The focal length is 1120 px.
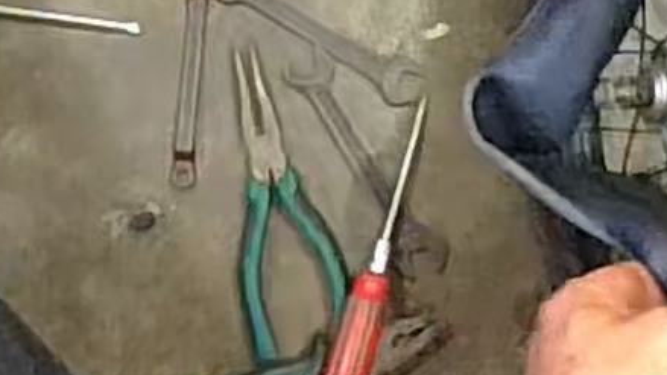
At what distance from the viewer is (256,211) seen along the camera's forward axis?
69.8 centimetres

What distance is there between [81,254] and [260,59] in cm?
16.3

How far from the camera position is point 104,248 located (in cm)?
70.7

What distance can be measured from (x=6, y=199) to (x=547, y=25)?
0.355 m

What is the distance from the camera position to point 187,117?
704mm

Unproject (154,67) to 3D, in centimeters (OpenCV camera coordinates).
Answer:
(-11.0, -7.4, 70.5)

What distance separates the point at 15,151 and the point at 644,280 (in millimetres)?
404

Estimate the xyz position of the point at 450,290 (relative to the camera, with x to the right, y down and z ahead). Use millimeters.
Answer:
(75, 66, 720)

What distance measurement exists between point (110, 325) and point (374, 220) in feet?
0.576

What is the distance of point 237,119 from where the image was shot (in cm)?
70.0

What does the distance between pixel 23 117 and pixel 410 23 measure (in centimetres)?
24.6

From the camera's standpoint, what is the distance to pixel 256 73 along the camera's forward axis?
0.701 metres

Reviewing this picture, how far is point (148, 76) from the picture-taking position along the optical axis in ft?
2.314

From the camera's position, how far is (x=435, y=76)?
2.334 feet

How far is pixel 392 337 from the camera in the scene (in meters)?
0.698

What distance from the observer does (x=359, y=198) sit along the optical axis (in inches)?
27.85

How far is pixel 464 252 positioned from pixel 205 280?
0.164 meters

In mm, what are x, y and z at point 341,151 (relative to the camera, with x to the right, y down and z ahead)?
(5, -23, 706)
